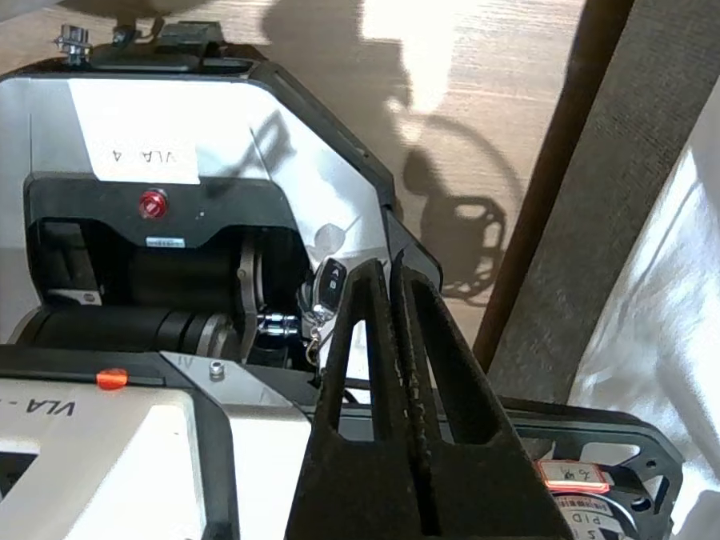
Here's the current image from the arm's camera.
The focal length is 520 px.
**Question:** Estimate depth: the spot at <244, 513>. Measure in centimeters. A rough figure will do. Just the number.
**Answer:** 35

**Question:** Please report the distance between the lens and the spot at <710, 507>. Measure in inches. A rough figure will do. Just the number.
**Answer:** 15

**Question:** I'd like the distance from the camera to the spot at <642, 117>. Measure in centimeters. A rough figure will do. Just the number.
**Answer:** 49

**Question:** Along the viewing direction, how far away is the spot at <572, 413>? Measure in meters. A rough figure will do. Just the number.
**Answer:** 0.35

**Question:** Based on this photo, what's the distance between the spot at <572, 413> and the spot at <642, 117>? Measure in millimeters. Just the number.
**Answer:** 296

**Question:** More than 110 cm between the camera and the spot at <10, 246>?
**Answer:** no

